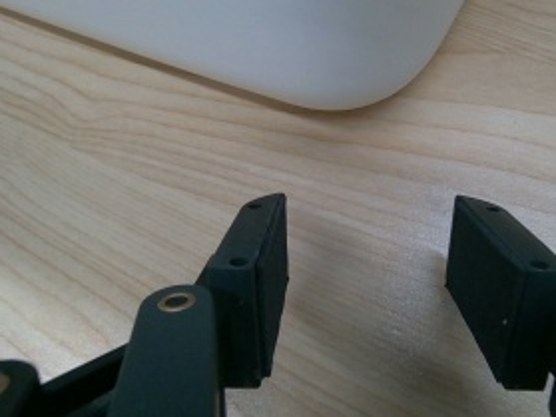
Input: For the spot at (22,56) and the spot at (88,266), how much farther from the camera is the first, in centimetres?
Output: Approx. 4.5 cm.
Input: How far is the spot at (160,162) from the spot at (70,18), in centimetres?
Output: Approx. 6.7 cm.
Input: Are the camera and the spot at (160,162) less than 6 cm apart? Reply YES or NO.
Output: NO.
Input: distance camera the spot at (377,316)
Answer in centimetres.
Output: Approx. 10.8 cm.
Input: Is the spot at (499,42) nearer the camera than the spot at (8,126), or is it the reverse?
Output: The spot at (499,42).
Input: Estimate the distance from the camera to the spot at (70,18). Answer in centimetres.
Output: Approx. 16.3 cm.
